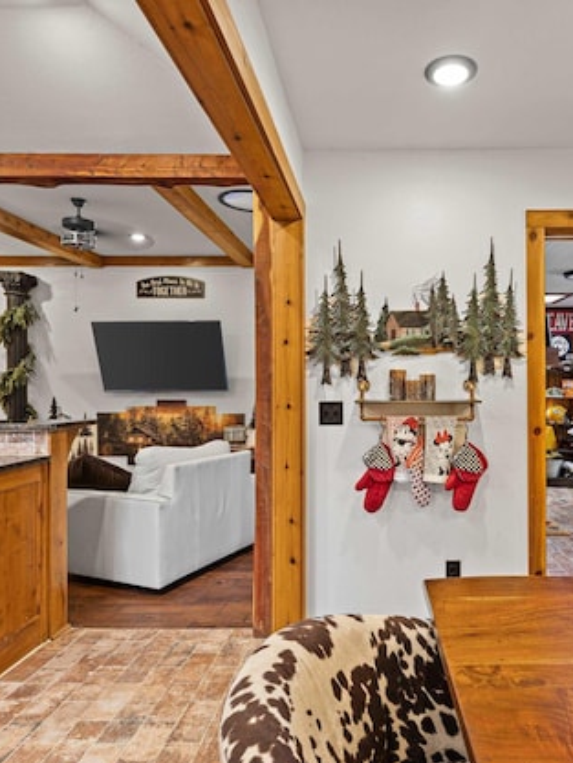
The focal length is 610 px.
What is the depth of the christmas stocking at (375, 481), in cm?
289.1
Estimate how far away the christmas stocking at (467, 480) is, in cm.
288.1
